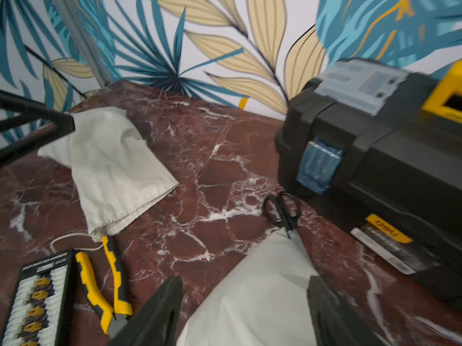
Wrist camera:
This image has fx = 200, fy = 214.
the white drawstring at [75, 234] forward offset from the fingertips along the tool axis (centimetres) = 17.8
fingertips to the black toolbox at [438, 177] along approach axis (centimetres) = 11.0
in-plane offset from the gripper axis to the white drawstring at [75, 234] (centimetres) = left by 27.2 / down by 13.5
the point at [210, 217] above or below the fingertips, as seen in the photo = above
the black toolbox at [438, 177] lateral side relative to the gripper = right
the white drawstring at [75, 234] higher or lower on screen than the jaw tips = higher
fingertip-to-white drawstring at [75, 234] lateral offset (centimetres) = left by 27.2
